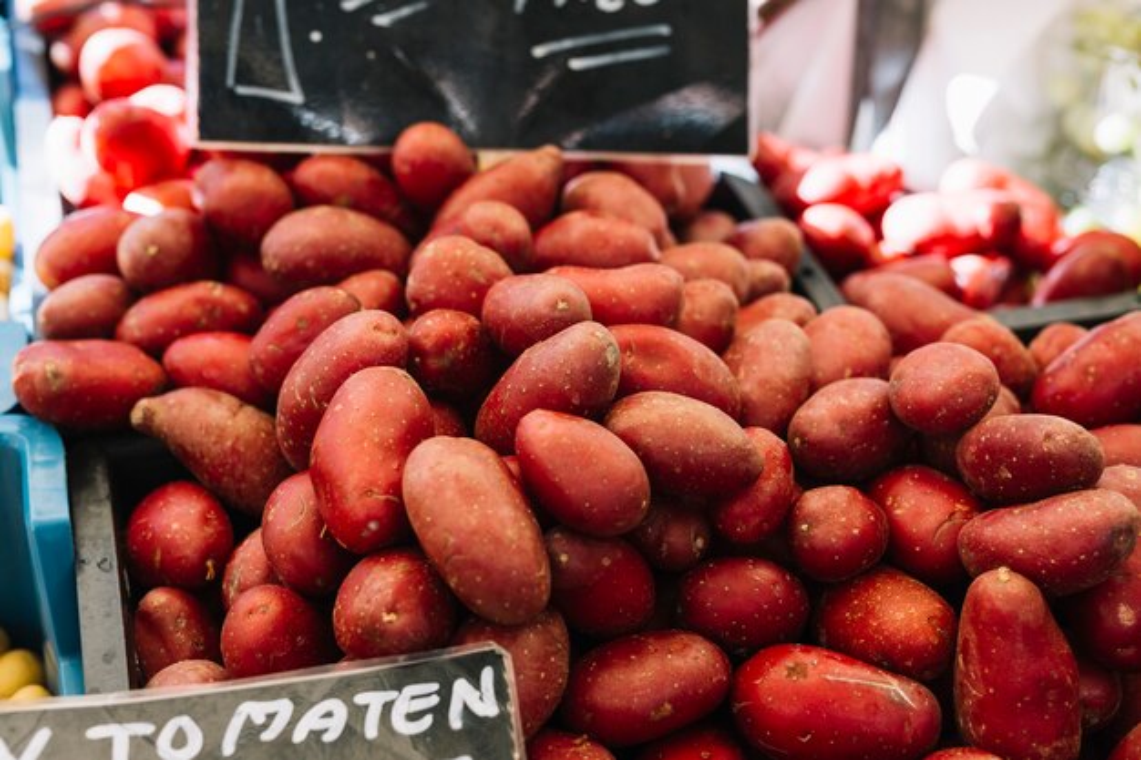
From where this photo was taken, how far away is the red potato at (482, 529)? Round it.
Approx. 0.71 m
I wonder if the spot at pixel (883, 624) is further away from the camera than the spot at pixel (1103, 403).
No
Please tell me the depth of the spot at pixel (288, 420) as seen from the camera. Round it.
Approx. 0.83 m
what depth is the spot at pixel (1136, 383) at
Round it.
Approx. 0.90 m
I need the actual distance from the red potato at (482, 529) to the spot at pixel (883, 624), not the on-screen one. Round it.
Approx. 0.20 m
